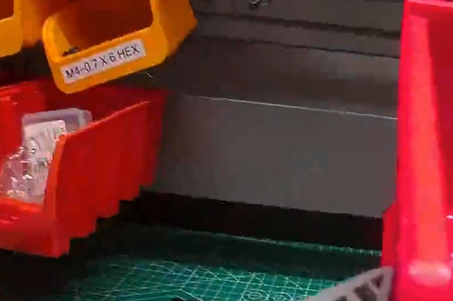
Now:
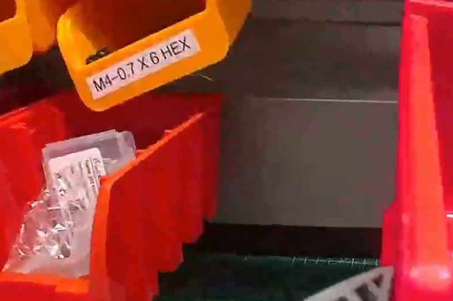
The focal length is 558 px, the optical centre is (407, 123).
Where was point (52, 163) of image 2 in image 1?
[28, 128]
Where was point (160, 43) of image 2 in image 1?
[117, 47]
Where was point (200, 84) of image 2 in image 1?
[144, 80]
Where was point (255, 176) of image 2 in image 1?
[186, 157]
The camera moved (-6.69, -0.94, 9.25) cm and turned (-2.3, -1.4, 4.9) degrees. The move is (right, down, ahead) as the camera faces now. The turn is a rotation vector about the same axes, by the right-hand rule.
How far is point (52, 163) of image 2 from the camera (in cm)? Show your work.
In image 1: (28, 128)
Lens distortion: too large to triangulate
Estimated depth ≈ 27.3 cm
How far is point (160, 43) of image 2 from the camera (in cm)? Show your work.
In image 1: (117, 47)
Lens distortion: too large to triangulate
Estimated depth ≈ 27.1 cm
